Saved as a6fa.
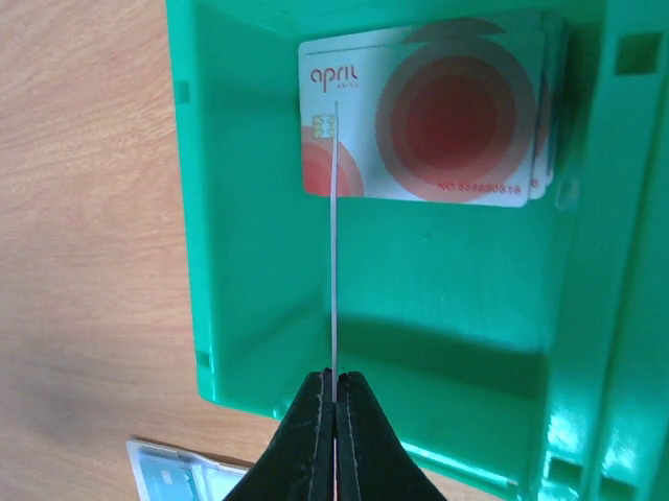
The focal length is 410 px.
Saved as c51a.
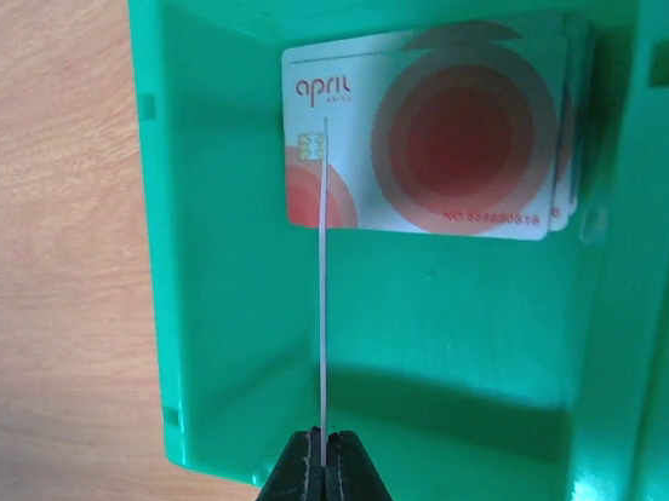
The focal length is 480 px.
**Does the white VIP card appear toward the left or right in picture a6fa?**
Right

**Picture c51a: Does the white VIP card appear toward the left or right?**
Right

